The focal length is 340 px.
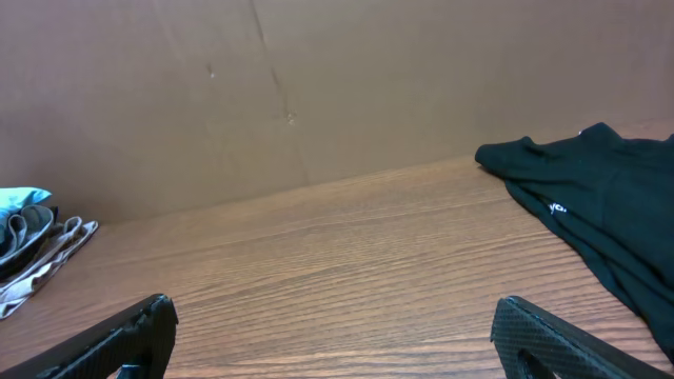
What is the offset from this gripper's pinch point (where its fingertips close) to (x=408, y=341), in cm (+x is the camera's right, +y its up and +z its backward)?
(6.5, -10.0, -20.3)

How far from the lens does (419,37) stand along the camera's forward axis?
523 millimetres

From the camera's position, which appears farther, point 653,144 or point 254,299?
point 653,144

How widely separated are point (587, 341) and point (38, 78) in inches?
30.67

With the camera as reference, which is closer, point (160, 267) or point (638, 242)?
point (638, 242)

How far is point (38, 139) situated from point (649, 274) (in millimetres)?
896

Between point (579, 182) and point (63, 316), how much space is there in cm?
68.3

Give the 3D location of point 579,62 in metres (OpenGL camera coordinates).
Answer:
(0.386, 0.197, -0.531)

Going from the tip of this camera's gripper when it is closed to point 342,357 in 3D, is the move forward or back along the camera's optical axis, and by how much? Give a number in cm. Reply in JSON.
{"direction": "forward", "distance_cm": 20.4}

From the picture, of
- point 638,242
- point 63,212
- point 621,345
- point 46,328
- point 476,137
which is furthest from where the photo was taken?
point 63,212

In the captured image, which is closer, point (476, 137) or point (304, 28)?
point (304, 28)

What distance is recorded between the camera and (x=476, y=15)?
1.656 ft

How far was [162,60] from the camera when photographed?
55.3 cm

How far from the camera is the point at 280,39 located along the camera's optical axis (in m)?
0.532

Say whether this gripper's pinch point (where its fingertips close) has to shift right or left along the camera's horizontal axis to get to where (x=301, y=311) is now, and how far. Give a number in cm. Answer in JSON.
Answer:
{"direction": "left", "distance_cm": 3.4}

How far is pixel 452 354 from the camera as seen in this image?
0.277m

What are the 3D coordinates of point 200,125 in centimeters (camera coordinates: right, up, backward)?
(-23.7, 11.0, -60.5)

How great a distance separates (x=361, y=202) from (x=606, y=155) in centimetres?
33.9

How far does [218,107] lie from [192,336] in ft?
1.229

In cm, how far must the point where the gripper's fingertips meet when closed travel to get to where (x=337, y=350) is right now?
24.0

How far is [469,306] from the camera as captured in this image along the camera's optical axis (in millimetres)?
315

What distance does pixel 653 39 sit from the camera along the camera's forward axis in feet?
1.676

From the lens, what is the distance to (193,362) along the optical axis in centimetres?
33.2

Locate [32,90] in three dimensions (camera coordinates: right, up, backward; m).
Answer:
(-0.521, 0.169, -0.584)

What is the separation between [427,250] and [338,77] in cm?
31.3

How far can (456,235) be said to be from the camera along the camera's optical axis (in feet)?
1.359

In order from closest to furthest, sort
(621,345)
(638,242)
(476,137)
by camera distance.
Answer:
(621,345) < (638,242) < (476,137)
